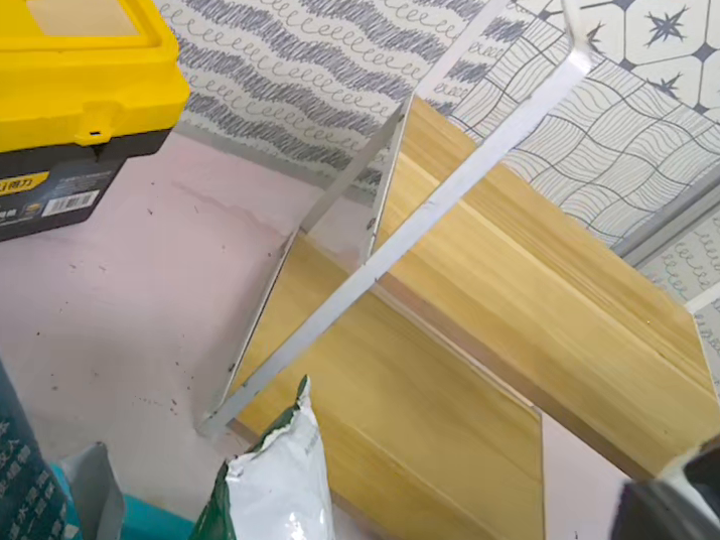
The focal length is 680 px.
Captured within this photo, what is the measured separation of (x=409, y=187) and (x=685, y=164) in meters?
0.600

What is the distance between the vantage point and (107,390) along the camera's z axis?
47.7 cm

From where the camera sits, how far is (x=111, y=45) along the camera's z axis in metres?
0.390

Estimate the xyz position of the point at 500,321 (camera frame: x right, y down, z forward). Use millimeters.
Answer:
(81, 25, 423)

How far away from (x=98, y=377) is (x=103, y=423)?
1.22 inches

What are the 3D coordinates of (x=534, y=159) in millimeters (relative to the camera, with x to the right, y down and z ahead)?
(209, -131, 844)

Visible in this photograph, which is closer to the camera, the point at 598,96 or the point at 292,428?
the point at 292,428

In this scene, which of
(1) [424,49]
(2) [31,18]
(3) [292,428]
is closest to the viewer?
(3) [292,428]

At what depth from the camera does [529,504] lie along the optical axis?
0.620 metres

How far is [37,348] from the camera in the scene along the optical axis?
45.9 cm

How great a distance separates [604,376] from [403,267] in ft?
0.519

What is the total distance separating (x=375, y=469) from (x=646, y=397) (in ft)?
0.639

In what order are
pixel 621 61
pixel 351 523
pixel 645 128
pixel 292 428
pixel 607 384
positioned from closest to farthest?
pixel 292 428, pixel 607 384, pixel 351 523, pixel 621 61, pixel 645 128

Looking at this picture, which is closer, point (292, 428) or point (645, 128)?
point (292, 428)

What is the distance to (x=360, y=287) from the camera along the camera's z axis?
1.270 feet

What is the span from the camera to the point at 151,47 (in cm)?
41.5

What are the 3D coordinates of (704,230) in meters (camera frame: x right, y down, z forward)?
(0.453, -0.058, 0.954)

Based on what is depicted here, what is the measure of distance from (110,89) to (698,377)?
17.99 inches

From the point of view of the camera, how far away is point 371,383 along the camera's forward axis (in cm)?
58.6

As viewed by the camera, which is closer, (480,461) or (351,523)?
(351,523)

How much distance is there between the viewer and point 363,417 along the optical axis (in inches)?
22.12

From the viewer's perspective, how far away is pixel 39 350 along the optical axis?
46.0 cm

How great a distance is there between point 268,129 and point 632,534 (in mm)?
660
